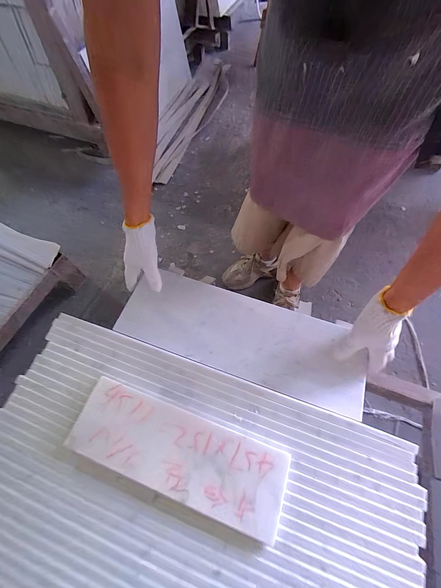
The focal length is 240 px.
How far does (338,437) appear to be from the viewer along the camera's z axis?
0.867 ft

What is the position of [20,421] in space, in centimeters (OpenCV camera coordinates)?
(-22.7, 14.5, 27.7)

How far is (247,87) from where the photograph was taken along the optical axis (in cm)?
145.0

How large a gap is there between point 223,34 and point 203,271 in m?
1.76

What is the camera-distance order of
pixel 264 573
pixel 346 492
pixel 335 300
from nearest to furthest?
pixel 264 573 < pixel 346 492 < pixel 335 300

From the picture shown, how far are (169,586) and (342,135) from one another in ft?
1.93

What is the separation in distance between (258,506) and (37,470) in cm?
23.4

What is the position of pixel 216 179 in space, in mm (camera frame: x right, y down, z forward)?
(-17, -544, 1157)

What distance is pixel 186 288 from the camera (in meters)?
0.50

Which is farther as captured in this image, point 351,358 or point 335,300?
point 335,300

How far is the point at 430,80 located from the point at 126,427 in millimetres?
562

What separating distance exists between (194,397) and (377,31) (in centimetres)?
50.8

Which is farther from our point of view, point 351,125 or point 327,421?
point 351,125

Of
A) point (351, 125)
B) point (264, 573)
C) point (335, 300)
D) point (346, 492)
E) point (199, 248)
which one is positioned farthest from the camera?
point (199, 248)

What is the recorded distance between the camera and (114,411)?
10.73 inches

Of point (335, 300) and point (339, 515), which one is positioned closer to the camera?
point (339, 515)

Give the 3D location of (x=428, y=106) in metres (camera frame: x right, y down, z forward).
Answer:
(0.282, -0.254, 0.331)

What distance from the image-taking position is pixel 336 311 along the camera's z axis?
0.87m

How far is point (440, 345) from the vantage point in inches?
33.59

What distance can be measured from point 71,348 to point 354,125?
51.3 cm

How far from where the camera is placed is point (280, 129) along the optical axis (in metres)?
0.42

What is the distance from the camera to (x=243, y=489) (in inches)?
9.50

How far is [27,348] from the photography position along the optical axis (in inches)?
31.60
